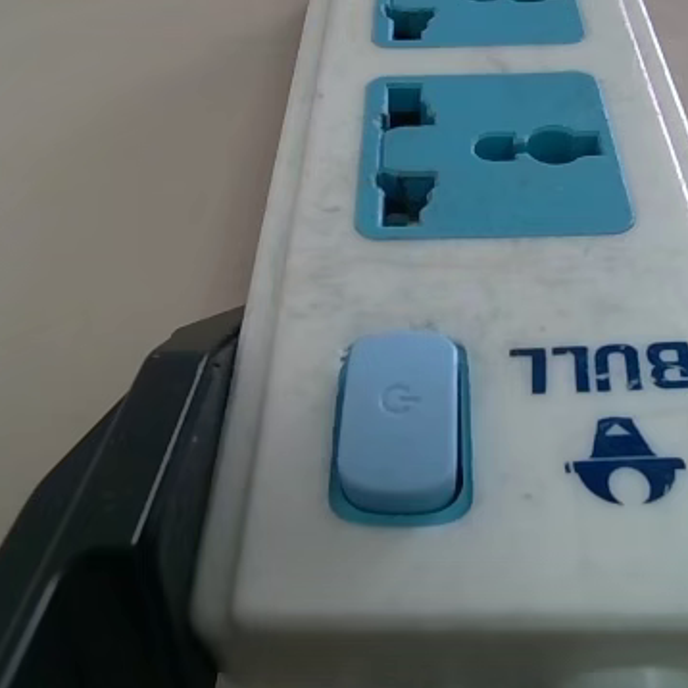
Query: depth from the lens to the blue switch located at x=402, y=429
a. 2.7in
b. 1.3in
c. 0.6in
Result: a. 2.7in
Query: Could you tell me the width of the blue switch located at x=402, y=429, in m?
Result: 0.013m
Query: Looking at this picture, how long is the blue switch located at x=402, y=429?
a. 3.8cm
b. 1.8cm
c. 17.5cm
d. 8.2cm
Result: b. 1.8cm
